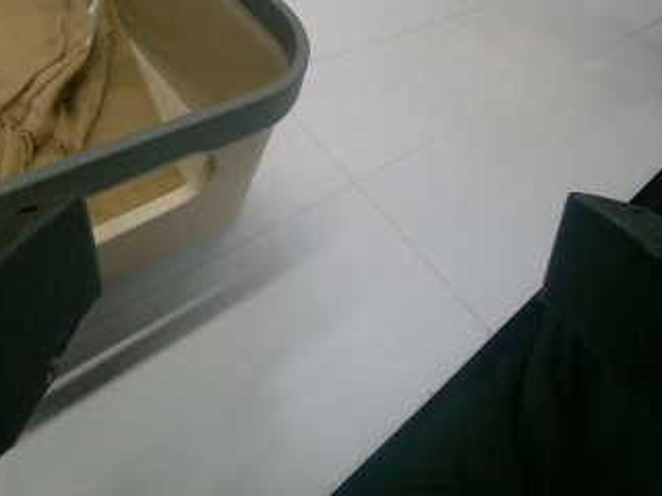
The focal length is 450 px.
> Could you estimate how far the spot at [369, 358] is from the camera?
19.7 cm
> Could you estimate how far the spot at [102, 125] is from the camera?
20.1 cm
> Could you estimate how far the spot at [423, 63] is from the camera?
33.5 cm
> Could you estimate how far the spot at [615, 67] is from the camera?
42.4 cm
